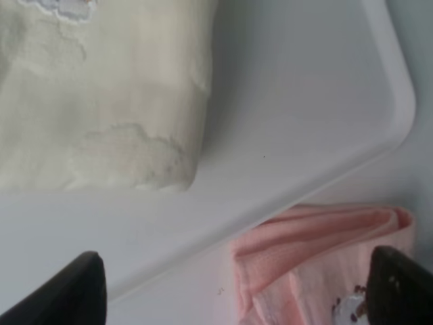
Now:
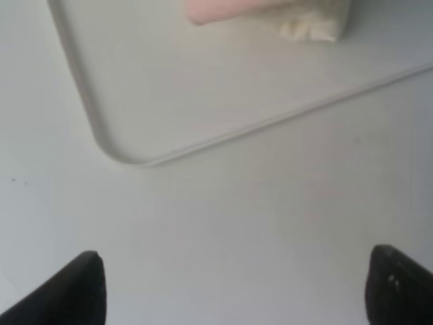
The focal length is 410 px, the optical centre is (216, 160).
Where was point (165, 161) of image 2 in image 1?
out of view
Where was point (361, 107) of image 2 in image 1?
[220, 258]
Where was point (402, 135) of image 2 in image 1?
[270, 285]
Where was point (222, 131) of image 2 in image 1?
out of view
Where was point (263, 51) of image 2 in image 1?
[80, 202]
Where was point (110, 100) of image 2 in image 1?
out of view
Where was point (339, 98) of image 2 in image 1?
[192, 252]
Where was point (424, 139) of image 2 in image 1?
[295, 286]
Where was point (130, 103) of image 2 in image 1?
out of view
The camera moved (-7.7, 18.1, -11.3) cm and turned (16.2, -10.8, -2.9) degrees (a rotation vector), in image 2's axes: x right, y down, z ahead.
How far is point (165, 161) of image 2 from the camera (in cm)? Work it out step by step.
Match in image 1: out of view, so can't triangulate
Estimated depth ≈ 31.9 cm
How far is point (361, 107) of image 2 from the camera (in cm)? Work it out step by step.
Match in image 1: (220, 258)
Lens distortion: small
Corrected for the turn = (220, 258) rotated by (-16.2, 10.8, 2.9) degrees = (295, 399)
Disparity in y = 399 − 107 = 292 px
Pixels from centre = 399 − 160 = 239 px
Depth = (focal length × move down − pixels from centre × move ahead) ÷ disparity = (410 × 18.1 − 239 × (-11.3)) ÷ 292 = (7421 − (-2700.7)) ÷ 292 = 10121.7 ÷ 292 = 34.7 cm
